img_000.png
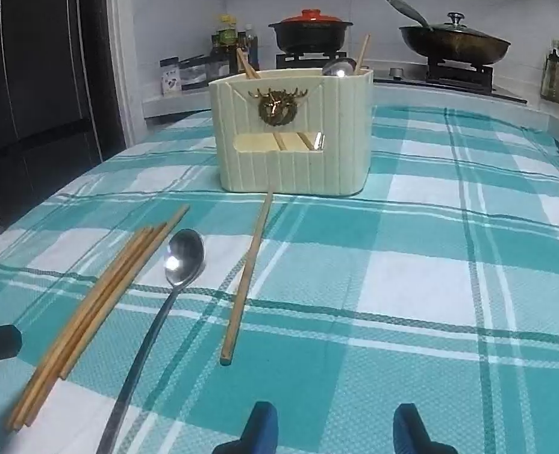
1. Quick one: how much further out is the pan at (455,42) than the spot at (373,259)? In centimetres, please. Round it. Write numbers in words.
Fifty-three centimetres
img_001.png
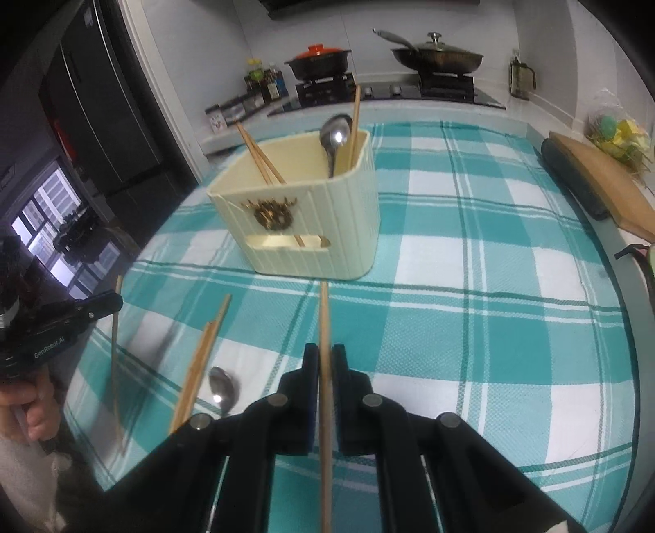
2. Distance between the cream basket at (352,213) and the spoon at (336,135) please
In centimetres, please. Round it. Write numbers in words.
Eleven centimetres
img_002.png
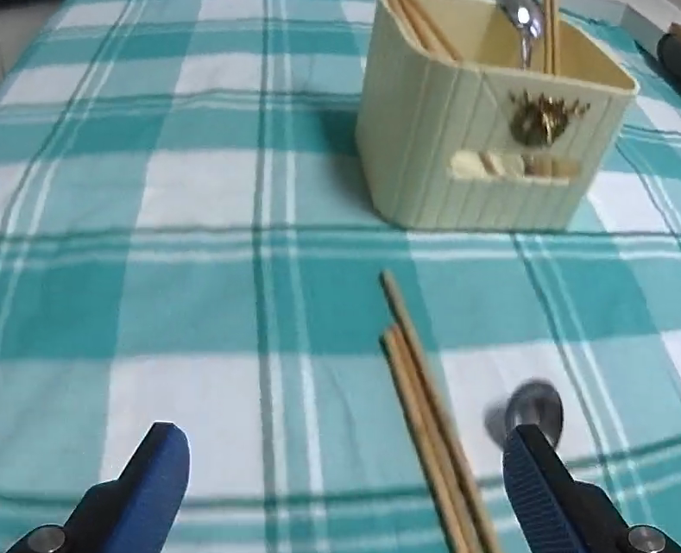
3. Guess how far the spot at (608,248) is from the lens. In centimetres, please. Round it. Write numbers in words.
Thirty-seven centimetres
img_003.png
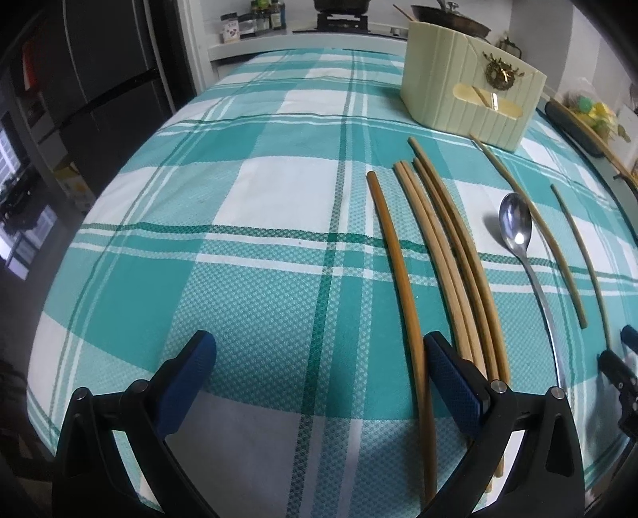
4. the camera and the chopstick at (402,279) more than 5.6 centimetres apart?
Yes
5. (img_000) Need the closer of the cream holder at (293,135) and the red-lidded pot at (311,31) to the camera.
The cream holder
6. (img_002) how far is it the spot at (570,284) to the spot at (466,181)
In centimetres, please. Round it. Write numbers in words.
Ten centimetres
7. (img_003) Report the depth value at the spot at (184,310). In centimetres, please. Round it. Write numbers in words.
Twelve centimetres
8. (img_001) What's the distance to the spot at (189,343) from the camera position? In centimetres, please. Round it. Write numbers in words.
Twenty-seven centimetres
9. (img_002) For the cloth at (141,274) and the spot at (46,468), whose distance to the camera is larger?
The cloth at (141,274)
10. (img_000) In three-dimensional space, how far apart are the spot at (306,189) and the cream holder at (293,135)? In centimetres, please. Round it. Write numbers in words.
Six centimetres
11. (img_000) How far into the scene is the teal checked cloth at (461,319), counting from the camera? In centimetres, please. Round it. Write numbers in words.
Twenty centimetres
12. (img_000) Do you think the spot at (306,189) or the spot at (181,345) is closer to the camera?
The spot at (181,345)
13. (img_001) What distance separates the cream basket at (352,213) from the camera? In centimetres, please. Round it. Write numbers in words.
Twenty-one centimetres
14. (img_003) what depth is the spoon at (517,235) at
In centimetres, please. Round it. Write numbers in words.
Thirteen centimetres
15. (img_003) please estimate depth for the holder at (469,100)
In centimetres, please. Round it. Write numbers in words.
Eighteen centimetres
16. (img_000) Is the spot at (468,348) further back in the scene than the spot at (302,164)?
No
